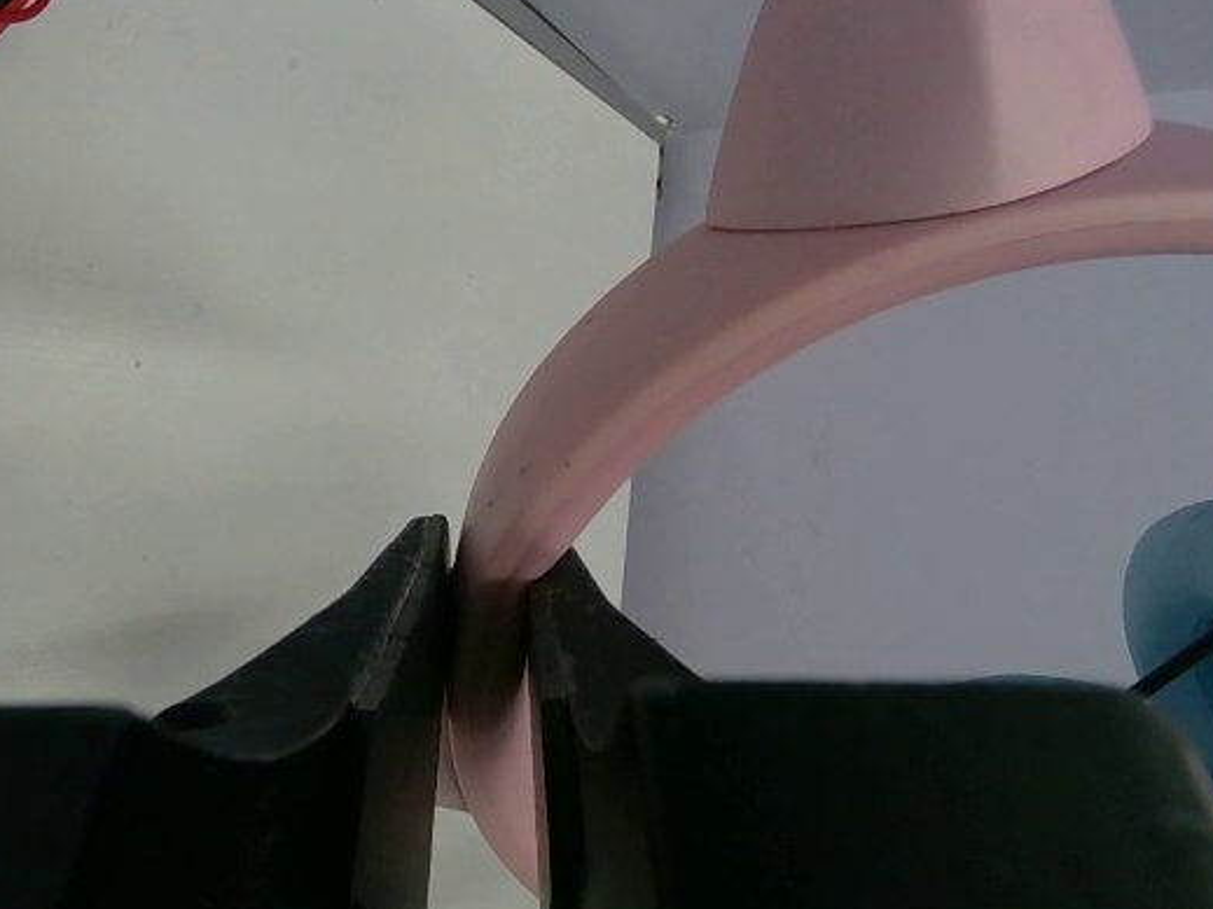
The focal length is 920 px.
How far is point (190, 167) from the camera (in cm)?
39.1
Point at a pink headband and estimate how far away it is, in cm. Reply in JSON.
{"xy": [943, 127], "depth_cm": 9.3}
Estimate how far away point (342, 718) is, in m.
0.070
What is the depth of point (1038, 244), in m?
0.090
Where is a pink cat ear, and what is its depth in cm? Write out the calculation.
Pixel: (938, 68)
Endpoints: (751, 45), (1127, 45)
Apparent span = 1127 - 751 = 376 px
True span: about 3.9 cm
Depth = focal length * true span / apparent span = 920 * 3.9 / 376 = 9.5 cm
